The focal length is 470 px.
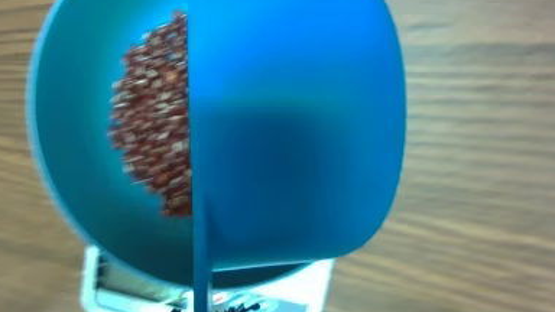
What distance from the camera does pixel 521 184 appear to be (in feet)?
0.99

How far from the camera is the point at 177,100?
0.25 m

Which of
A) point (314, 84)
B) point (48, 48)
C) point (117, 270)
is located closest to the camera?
point (314, 84)

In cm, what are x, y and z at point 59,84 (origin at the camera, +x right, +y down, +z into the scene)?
(-10.8, -3.6, 22.1)

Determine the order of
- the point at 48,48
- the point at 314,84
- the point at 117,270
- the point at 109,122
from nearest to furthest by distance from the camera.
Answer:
the point at 314,84 → the point at 48,48 → the point at 109,122 → the point at 117,270

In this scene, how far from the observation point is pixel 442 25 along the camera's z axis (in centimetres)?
29.9

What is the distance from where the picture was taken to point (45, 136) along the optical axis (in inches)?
8.34

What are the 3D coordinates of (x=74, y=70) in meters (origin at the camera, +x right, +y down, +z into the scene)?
(-0.103, -0.044, 0.228)

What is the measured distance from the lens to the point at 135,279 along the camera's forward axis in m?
0.29

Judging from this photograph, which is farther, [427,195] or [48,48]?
[427,195]

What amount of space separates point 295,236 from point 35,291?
290mm

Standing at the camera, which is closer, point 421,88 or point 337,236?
point 337,236

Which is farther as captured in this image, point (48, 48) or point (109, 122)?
point (109, 122)

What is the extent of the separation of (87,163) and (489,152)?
0.24 meters

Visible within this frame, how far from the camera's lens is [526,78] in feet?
0.98

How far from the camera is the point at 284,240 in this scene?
3.92 inches

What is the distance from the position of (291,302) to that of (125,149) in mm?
137

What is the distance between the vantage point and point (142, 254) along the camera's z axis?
22.3cm

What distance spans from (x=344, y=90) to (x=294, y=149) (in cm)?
1.6

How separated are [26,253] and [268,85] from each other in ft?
0.97

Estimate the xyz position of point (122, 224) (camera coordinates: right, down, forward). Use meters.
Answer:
(-0.080, 0.035, 0.234)

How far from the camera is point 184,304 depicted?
11.55 inches
